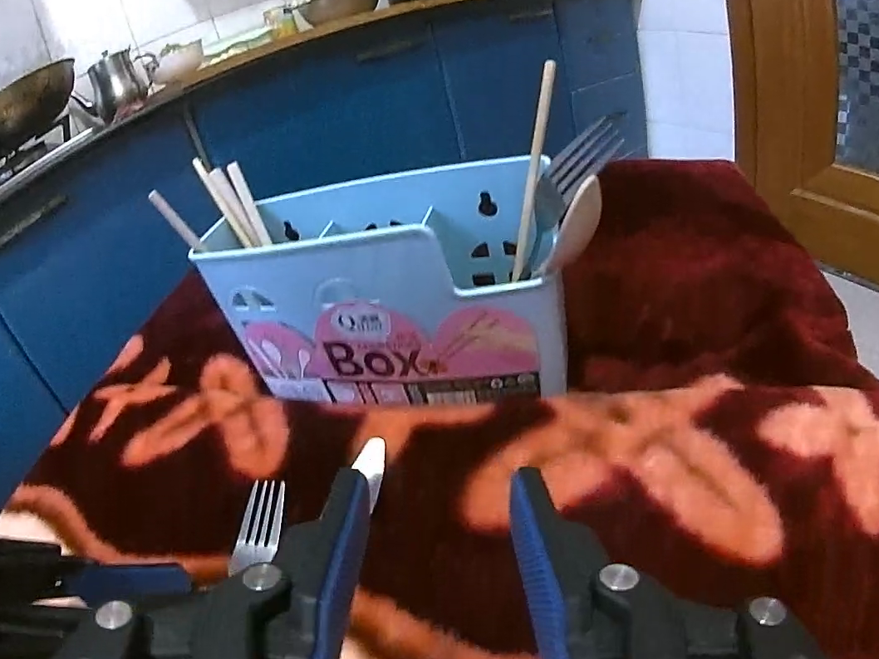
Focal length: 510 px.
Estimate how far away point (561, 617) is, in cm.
7.2
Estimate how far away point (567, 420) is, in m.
0.240
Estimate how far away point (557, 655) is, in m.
0.068
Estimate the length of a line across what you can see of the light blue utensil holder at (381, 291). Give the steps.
True size ≈ 12.4 cm
Edge pixels: (365, 179), (393, 403)
Apparent size = √((393 - 365)² + (403 - 179)²) = 226 px
